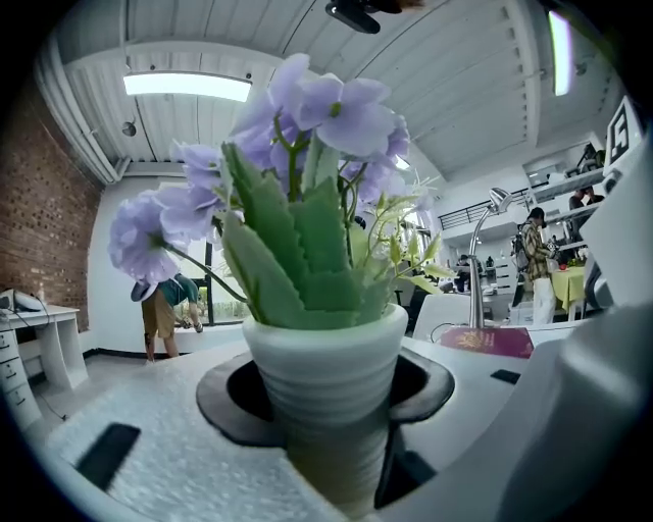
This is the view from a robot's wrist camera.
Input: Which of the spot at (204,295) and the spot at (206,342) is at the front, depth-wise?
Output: the spot at (206,342)
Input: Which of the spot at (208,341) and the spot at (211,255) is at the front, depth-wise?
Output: the spot at (208,341)
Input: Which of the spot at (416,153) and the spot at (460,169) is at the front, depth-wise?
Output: the spot at (416,153)
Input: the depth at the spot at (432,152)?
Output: approx. 1.97 m
